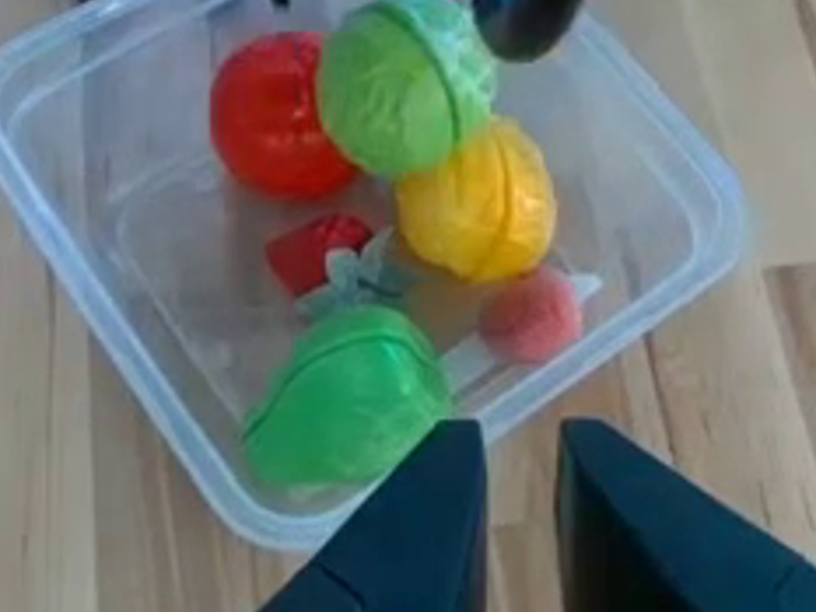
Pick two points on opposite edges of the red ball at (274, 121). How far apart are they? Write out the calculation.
True span ≈ 4.8 cm
Edges: (254, 44), (295, 196)
Span in the image = √((295 − 254)² + (196 − 44)²) = 157 px
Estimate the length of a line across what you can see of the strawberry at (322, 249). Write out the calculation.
True span ≈ 3.2 cm
Edges: (274, 273), (365, 228)
Span in the image = √((365 − 274)² + (273 − 228)²) = 102 px
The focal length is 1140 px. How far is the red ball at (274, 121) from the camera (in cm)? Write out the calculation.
Depth = focal length × true span / span in the image = 1140 × 4.8 / 157 = 34.9 cm
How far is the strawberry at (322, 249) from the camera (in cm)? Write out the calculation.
Depth = focal length × true span / span in the image = 1140 × 3.2 / 102 = 35.8 cm
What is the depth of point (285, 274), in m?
0.359
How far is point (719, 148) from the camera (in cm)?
40.5
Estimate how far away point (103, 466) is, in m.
0.337
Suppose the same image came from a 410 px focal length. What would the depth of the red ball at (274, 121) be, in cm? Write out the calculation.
Depth = focal length × true span / span in the image = 410 × 4.8 / 157 = 12.5 cm
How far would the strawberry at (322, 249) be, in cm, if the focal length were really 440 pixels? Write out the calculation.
Depth = focal length × true span / span in the image = 440 × 3.2 / 102 = 13.8 cm
